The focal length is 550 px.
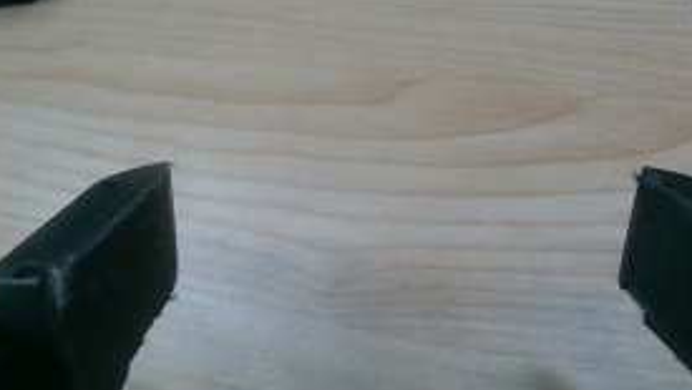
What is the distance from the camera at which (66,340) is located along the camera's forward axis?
0.064 m

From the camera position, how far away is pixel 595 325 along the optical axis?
0.402 ft

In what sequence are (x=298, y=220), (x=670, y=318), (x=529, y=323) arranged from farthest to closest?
1. (x=298, y=220)
2. (x=529, y=323)
3. (x=670, y=318)

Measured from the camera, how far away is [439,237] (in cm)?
14.0

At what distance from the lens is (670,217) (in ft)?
0.261

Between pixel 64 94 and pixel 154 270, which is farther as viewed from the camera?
pixel 64 94

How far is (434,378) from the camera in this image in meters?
0.118

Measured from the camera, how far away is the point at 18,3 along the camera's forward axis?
0.222 meters

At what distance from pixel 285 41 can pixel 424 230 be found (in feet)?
0.305

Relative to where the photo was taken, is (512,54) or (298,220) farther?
(512,54)

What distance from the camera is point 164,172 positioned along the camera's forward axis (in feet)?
0.298

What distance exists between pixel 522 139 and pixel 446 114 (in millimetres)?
23

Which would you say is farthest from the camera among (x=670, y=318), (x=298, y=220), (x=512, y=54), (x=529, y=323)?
(x=512, y=54)

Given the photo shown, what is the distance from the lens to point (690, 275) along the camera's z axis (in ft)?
0.251

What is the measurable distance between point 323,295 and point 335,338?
1.1cm

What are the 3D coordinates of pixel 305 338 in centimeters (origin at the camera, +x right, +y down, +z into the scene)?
(-0.9, 3.2, 12.6)

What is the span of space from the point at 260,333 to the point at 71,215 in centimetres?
6.2

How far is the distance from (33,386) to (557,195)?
0.408 ft

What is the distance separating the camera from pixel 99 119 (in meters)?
0.176

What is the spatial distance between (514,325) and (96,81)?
15.6 centimetres

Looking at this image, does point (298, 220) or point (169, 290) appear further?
point (298, 220)

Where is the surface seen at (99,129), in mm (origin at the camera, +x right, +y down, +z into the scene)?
(-79, -21, 173)

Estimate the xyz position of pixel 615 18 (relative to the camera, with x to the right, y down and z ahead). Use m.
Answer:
(0.094, -0.062, 0.188)
